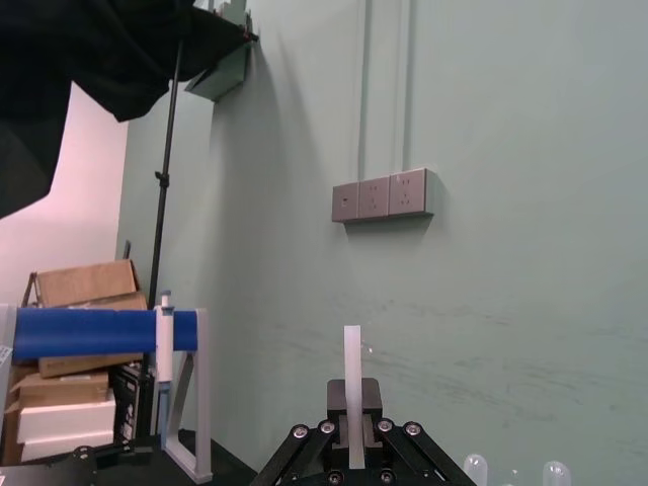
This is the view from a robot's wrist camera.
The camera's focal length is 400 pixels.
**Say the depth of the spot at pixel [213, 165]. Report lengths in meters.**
1.602

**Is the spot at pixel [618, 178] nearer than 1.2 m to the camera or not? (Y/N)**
Y

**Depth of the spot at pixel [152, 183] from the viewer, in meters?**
2.177

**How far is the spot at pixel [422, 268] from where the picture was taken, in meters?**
0.807

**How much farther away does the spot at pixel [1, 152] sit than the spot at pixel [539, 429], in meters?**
0.498

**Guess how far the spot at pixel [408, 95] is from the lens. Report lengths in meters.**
0.881

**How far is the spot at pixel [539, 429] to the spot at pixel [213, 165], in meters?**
1.408

